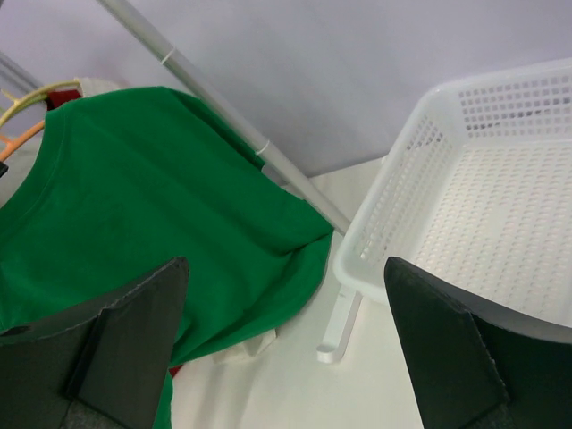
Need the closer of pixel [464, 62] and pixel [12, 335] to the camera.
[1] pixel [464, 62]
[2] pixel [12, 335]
2
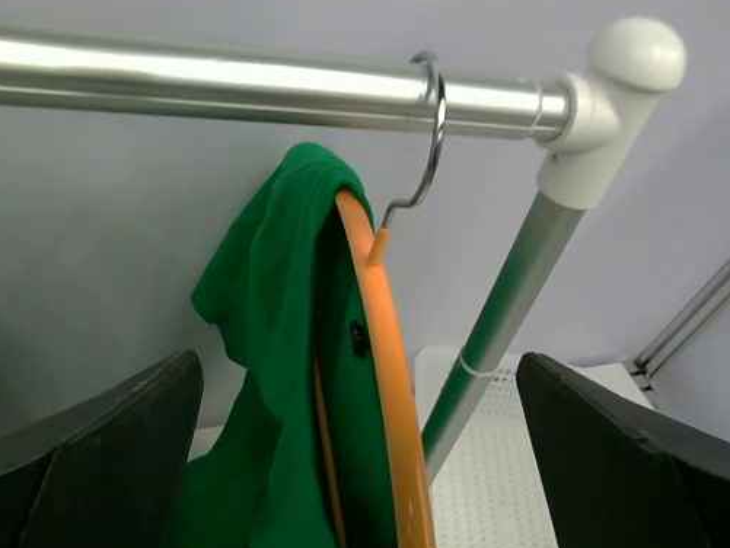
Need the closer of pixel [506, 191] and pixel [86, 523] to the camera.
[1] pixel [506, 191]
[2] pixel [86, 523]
2
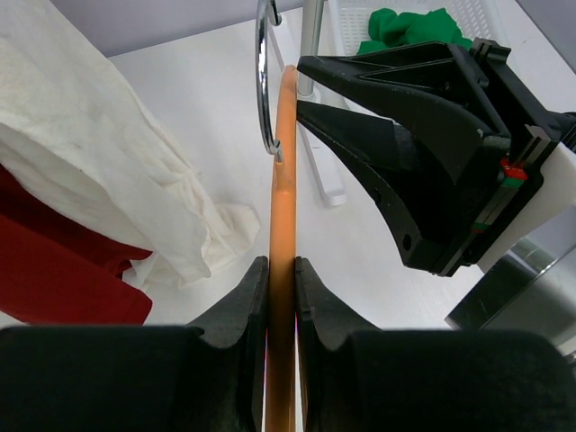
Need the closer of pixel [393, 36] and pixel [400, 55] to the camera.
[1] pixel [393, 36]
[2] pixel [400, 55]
2
